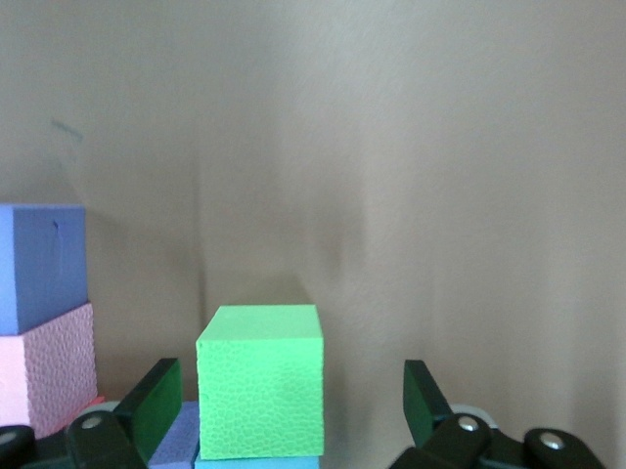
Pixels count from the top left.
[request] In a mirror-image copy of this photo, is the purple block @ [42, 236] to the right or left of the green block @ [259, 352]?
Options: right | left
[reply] right
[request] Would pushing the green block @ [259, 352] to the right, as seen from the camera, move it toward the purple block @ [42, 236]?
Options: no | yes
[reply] no
